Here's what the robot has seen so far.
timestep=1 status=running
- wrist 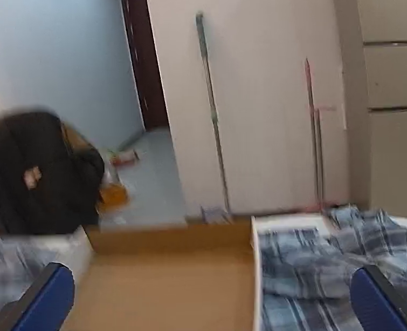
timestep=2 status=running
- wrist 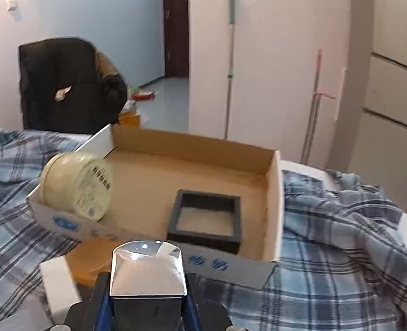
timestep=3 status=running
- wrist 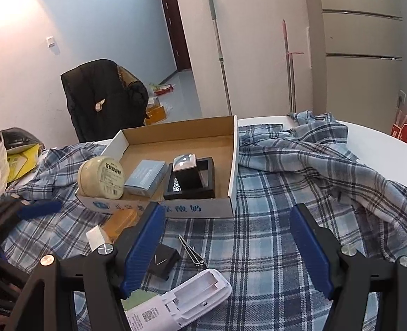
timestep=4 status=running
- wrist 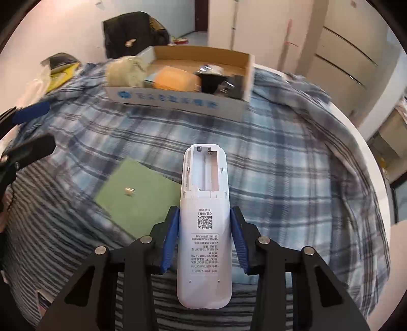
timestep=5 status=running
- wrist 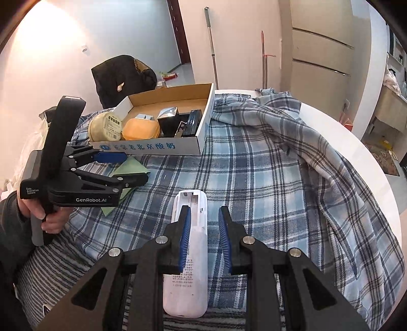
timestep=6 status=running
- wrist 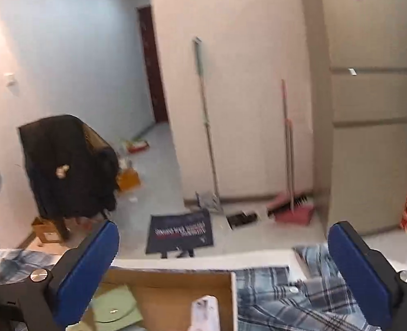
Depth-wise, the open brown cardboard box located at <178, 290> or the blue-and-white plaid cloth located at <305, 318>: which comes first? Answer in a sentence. When the open brown cardboard box located at <178, 290> and the blue-and-white plaid cloth located at <305, 318> are compared by distance to the camera, the closer is the blue-and-white plaid cloth.
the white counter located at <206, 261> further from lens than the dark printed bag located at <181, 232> No.
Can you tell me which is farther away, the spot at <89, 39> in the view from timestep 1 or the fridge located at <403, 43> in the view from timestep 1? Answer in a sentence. Of the spot at <89, 39> in the view from timestep 1 and the fridge located at <403, 43> in the view from timestep 1, the camera is farther from the spot at <89, 39> in the view from timestep 1.
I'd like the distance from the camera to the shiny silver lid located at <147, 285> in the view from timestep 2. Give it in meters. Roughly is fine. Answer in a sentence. Along the camera's viewing axis, the shiny silver lid located at <147, 285> in the view from timestep 2 is 0.1 meters out.
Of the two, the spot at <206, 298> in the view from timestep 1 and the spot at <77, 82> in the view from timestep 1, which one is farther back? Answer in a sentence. Given the spot at <206, 298> in the view from timestep 1 and the spot at <77, 82> in the view from timestep 1, the farther one from the lens is the spot at <77, 82> in the view from timestep 1.
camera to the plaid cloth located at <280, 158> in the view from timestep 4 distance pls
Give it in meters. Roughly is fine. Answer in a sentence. The camera is separated from the plaid cloth located at <280, 158> in the view from timestep 4 by 0.2 meters.
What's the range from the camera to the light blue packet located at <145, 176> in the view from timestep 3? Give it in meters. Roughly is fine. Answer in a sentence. The light blue packet located at <145, 176> in the view from timestep 3 has a depth from the camera of 0.3 meters.
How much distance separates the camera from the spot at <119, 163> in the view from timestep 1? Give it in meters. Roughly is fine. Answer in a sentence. The spot at <119, 163> in the view from timestep 1 appears at a camera distance of 3.3 meters.
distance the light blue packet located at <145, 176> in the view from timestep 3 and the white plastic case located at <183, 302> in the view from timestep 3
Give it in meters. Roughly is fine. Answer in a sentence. The distance of the light blue packet located at <145, 176> in the view from timestep 3 from the white plastic case located at <183, 302> in the view from timestep 3 is about 0.2 meters.
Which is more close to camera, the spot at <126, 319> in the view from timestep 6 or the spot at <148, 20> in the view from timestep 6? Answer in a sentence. Looking at the spot at <126, 319> in the view from timestep 6 and the spot at <148, 20> in the view from timestep 6, what sits nearer the lens is the spot at <126, 319> in the view from timestep 6.
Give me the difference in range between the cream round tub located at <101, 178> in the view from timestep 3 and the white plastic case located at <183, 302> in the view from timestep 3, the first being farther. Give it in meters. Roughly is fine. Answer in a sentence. Seen from the camera, the cream round tub located at <101, 178> in the view from timestep 3 lies further off than the white plastic case located at <183, 302> in the view from timestep 3 by about 0.1 meters.
